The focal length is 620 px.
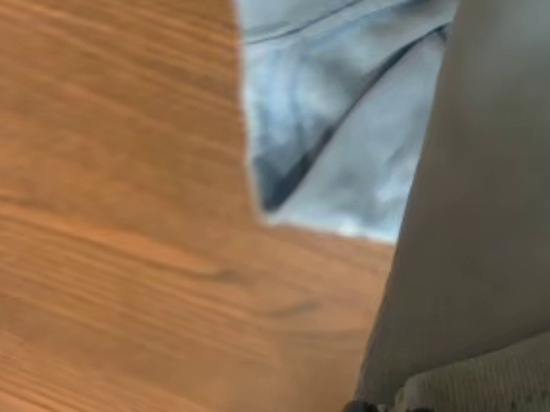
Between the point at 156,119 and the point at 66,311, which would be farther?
the point at 66,311

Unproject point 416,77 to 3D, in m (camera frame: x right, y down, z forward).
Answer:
(0.040, -0.037, 0.174)

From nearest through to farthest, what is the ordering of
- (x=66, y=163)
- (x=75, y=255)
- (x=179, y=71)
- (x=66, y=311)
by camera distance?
(x=179, y=71), (x=66, y=163), (x=75, y=255), (x=66, y=311)

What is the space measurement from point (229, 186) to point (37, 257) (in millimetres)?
128

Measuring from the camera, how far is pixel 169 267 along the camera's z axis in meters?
0.285

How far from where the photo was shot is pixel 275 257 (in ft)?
0.837

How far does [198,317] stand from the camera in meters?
0.302

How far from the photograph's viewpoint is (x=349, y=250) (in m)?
0.236

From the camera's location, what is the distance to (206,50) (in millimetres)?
206

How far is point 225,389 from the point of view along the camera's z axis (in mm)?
336

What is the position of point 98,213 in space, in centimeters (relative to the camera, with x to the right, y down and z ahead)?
(-7.2, 0.3, 28.0)

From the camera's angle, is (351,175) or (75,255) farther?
(75,255)

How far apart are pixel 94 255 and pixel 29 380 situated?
6.08 inches

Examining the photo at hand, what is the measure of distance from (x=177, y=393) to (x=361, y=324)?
0.468ft

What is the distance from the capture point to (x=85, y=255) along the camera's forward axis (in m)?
0.304

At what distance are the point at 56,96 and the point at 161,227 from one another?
0.208ft

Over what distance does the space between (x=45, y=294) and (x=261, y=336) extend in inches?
4.68

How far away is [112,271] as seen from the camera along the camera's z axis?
30.3cm

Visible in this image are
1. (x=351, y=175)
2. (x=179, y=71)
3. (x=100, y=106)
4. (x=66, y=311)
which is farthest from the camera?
(x=66, y=311)

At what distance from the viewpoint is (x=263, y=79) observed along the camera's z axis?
19.1 cm

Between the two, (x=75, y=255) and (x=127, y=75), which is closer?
(x=127, y=75)

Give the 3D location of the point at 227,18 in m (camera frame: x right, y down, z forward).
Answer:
(-0.014, -0.057, 0.195)
